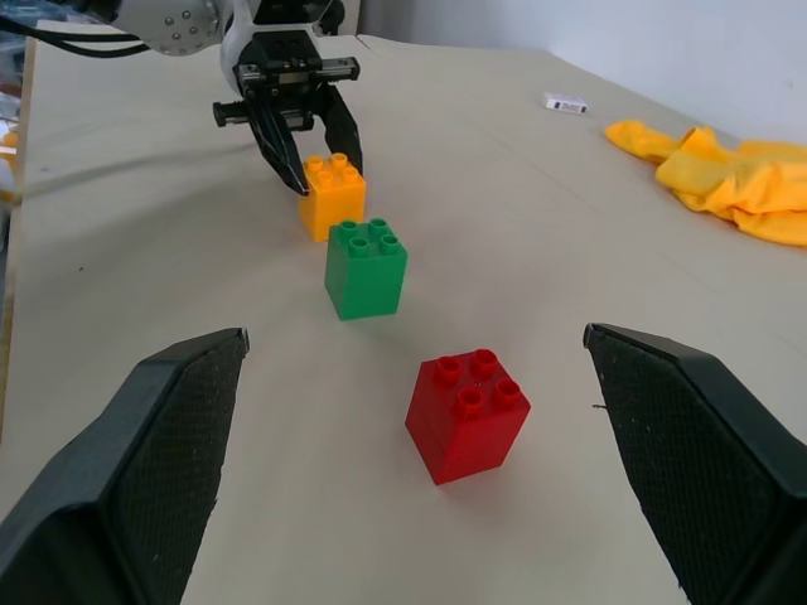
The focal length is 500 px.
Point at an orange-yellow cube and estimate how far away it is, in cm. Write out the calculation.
Pixel: (334, 201)
Edges: (300, 197), (365, 197)
Size in pixels = 365 - 300 = 65 px
True size ≈ 4.0 cm
Depth = focal length * true size / size in pixels = 500 * 4.0 / 65 = 30.8 cm
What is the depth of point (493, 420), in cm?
18.0
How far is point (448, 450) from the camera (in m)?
0.182
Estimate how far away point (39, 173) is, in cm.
32.0
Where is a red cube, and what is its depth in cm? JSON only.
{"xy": [469, 410], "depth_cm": 17.3}
